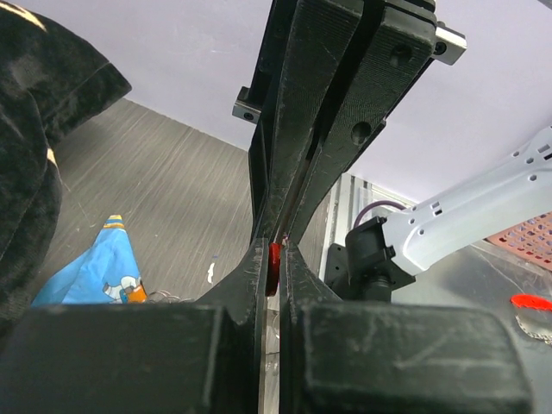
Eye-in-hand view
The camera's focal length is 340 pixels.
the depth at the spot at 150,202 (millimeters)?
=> Roughly 505 mm.
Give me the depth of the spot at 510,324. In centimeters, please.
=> Roughly 59.3 cm.
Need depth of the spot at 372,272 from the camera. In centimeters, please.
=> Roughly 39.2 cm.
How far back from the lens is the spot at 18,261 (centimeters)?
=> Roughly 27.9 cm.
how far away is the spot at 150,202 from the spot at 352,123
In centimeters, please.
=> Roughly 42.8 cm.
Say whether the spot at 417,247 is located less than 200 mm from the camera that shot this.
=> No.
